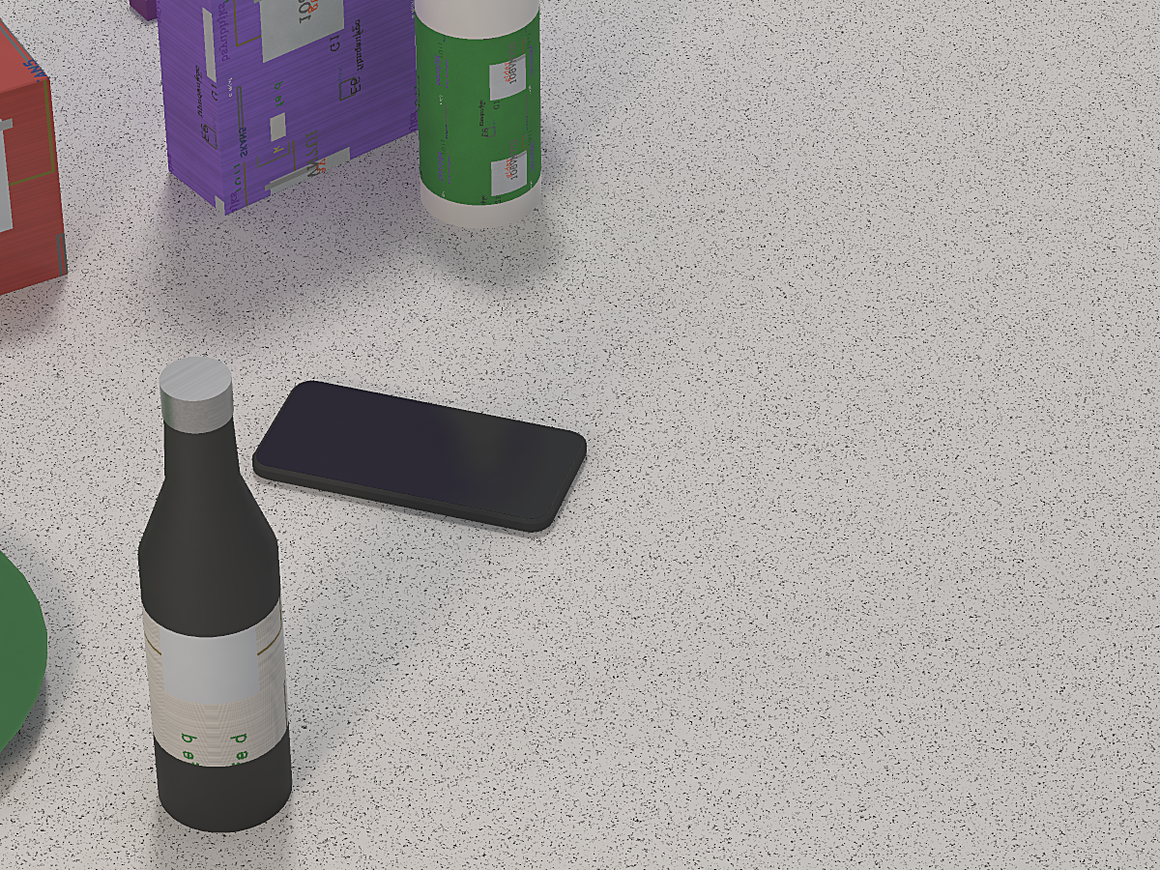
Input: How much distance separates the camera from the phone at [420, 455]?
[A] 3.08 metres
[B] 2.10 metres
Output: B
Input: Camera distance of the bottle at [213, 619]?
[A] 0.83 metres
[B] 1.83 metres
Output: B
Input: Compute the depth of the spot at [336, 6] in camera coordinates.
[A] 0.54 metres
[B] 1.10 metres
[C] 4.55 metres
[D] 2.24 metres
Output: D
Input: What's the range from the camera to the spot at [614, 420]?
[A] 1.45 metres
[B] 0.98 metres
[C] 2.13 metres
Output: C
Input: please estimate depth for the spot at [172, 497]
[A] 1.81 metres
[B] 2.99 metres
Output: A
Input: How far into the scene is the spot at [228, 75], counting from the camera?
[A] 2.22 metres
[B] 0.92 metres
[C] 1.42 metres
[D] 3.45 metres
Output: A
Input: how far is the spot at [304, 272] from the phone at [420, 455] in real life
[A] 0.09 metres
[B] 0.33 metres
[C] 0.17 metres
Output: C
